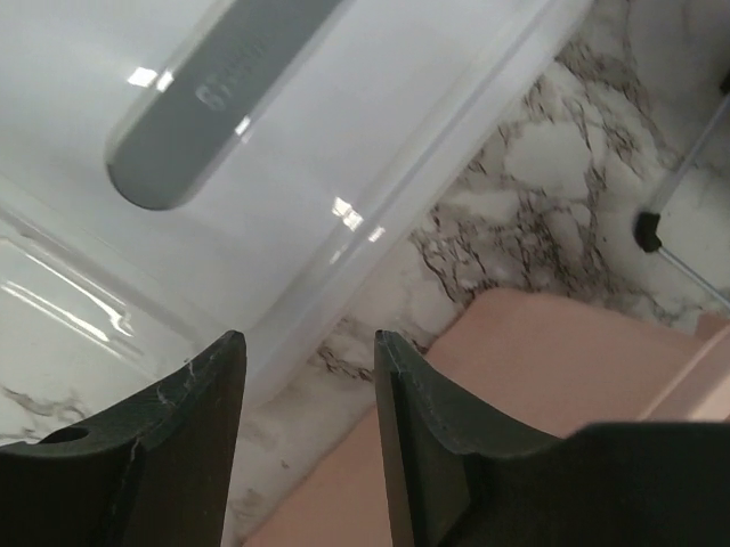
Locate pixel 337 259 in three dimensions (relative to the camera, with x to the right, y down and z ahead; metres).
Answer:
(-0.014, -0.007, 0.243)

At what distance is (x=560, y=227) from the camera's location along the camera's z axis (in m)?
0.285

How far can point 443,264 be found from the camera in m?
0.264

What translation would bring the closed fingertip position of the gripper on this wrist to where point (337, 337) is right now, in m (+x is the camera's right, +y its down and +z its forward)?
(0.001, 0.013, 0.105)

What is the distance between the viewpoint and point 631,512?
0.033 metres

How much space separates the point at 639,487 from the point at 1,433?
0.848ft

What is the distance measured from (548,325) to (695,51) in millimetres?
194

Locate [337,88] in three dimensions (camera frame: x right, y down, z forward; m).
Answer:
(-0.013, -0.084, 0.223)

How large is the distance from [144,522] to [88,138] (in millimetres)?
177

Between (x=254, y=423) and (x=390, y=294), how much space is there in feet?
0.316

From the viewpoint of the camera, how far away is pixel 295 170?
226 millimetres

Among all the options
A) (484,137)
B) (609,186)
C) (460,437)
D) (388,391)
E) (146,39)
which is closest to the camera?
(460,437)

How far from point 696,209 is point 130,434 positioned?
34.9 centimetres

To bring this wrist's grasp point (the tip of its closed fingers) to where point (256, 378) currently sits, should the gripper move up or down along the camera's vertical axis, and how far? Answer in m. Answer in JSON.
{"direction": "down", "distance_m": 0.032}

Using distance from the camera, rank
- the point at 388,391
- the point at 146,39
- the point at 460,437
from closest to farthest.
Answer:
the point at 460,437
the point at 388,391
the point at 146,39

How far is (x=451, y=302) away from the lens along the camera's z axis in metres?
0.272

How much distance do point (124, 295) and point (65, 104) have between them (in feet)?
0.268

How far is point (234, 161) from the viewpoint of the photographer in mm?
215

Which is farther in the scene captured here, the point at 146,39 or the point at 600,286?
the point at 600,286

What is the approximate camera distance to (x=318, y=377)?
25.5 centimetres

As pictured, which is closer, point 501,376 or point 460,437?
point 460,437

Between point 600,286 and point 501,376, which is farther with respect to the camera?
point 600,286

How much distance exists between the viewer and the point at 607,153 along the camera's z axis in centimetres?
28.3

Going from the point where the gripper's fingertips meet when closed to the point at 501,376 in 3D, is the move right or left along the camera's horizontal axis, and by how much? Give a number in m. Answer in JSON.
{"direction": "right", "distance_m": 0.074}

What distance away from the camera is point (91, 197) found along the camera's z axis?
19.9 centimetres

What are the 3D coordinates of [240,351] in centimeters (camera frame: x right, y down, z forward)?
(-3.5, 2.2, 13.5)

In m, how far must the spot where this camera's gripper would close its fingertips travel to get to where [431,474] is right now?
0.080
